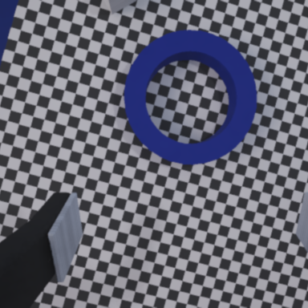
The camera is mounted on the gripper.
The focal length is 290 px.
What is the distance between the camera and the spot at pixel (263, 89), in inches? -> 10 inches
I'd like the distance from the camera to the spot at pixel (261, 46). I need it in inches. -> 10 inches
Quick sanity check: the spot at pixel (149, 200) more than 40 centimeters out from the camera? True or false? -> false
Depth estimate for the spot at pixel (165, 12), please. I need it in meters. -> 0.26 meters
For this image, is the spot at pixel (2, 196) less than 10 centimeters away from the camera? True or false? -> false
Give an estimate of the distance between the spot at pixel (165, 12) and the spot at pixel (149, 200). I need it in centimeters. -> 17 centimeters
